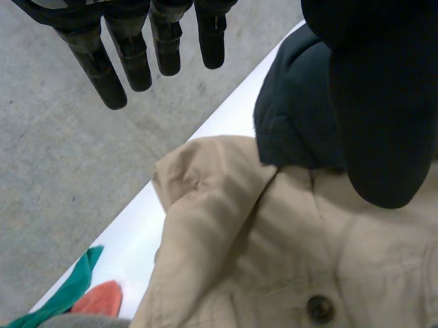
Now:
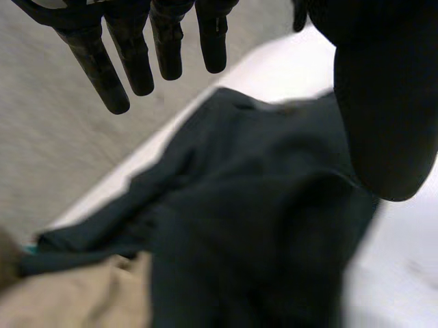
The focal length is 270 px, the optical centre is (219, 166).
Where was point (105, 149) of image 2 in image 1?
[139, 141]
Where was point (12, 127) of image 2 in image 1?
[47, 126]
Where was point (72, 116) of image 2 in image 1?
[103, 110]
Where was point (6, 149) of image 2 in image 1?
[44, 149]
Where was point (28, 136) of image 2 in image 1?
[63, 134]
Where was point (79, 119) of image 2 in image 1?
[110, 112]
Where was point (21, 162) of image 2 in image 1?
[60, 160]
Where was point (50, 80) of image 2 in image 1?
[78, 75]
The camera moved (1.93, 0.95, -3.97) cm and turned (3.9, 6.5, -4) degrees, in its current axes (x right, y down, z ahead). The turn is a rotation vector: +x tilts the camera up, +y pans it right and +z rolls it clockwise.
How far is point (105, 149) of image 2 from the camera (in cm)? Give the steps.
Match in image 1: (139, 141)
Lens distortion: small
With the camera's turn undone = (139, 141) rotated by (-3.9, -6.5, 4) degrees = (106, 152)
Shift in y = 152 − 149 = 3 px, too small to triangulate
Depth by eye ≈ 68.1 cm
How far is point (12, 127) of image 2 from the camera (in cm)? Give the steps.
Match in image 1: (47, 126)
Lens distortion: small
With the camera's turn undone = (47, 126) rotated by (-3.9, -6.5, 4) degrees = (5, 128)
Shift in x = 5 − 12 = -7 px, too small to triangulate
Depth by eye ≈ 56.4 cm
